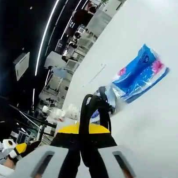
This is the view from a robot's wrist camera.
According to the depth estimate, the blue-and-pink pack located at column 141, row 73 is 7.4 inches from the camera.
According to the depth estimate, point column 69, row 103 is 29.8 inches from the camera.
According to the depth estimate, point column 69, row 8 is 153.1 inches from the camera.
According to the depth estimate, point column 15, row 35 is 72.9 inches from the camera.
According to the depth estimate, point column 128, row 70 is 8.2 inches from the camera.
